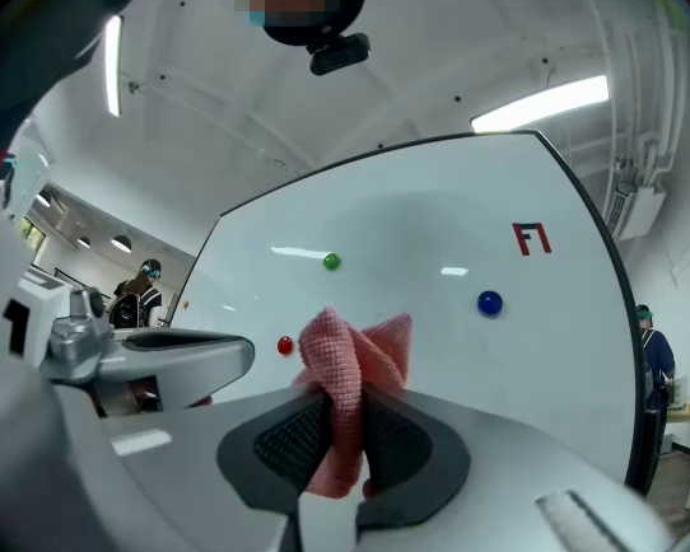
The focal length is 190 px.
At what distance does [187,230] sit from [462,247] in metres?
3.90

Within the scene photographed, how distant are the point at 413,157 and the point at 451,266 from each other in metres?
0.31

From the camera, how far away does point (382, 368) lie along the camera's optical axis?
0.332 ft

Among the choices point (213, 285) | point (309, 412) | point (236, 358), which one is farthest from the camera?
point (213, 285)

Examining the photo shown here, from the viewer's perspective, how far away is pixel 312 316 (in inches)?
12.43

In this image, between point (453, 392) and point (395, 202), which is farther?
point (395, 202)

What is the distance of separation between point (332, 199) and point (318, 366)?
42.9 centimetres

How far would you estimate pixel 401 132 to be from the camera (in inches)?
76.52

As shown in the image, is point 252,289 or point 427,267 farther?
point 252,289

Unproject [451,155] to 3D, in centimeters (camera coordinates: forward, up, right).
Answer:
(35.3, 26.6, 22.9)

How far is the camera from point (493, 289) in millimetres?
209

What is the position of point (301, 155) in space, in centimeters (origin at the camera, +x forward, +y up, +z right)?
(249.7, 172.3, -62.8)

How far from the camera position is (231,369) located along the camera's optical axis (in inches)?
4.43

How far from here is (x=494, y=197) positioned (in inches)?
10.40

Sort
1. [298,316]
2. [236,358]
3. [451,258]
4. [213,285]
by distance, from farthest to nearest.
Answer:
[213,285]
[298,316]
[451,258]
[236,358]

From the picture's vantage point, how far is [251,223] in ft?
2.01

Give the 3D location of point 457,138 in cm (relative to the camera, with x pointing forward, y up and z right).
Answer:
(37.3, 33.9, 26.9)

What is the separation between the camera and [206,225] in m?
3.00

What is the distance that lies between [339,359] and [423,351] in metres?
0.17

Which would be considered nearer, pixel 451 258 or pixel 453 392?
pixel 453 392

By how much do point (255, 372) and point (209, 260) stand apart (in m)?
0.56

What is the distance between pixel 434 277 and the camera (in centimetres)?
25.4

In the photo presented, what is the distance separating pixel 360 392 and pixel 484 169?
1.403 feet
